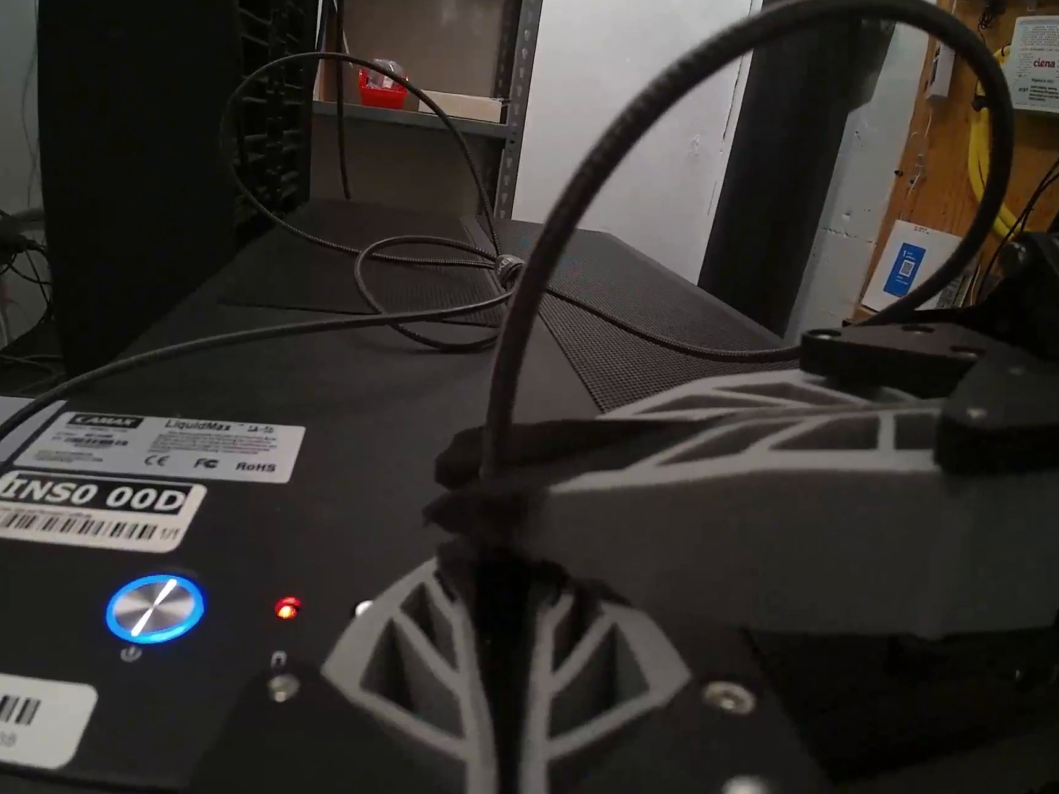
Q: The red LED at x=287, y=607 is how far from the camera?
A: 11.2 cm
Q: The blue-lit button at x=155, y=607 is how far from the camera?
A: 10.5 cm
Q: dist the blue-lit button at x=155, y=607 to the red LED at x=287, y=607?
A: 2.4 cm
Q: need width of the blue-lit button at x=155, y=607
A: 1.8 cm
